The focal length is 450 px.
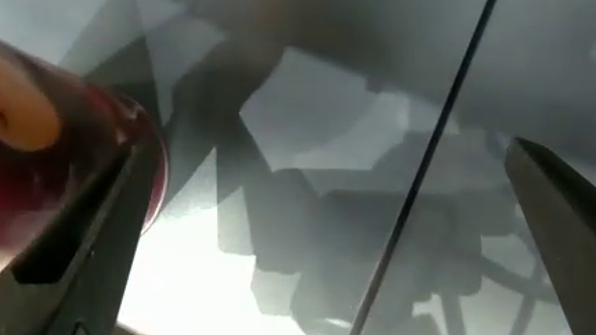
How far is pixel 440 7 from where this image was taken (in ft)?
0.651

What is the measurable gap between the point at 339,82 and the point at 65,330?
0.150 metres

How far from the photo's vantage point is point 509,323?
0.178 meters

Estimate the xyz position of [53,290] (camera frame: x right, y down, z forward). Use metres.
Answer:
(-0.039, 0.020, 0.074)

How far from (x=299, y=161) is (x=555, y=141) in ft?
0.351

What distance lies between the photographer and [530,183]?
107 millimetres

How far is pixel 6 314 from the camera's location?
0.070 m

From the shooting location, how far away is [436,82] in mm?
194

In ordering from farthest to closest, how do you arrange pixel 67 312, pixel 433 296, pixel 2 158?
pixel 433 296
pixel 2 158
pixel 67 312

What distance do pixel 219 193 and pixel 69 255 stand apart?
4.29 inches

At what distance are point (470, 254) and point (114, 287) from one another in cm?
14.0

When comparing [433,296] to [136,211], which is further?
[433,296]

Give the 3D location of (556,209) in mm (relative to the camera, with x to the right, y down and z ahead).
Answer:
(55, 9, 95)

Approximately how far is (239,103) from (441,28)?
3.71 inches

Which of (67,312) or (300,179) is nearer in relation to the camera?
(67,312)

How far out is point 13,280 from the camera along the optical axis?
7.6cm

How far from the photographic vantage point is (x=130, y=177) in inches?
4.09

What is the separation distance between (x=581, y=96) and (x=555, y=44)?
25mm

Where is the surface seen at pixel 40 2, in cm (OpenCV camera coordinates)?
(-12.0, -7.7, 21.3)

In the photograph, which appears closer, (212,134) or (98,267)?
(98,267)

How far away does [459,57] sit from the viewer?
0.195 metres

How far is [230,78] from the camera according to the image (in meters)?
0.201

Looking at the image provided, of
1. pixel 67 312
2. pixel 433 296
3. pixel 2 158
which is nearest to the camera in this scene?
pixel 67 312
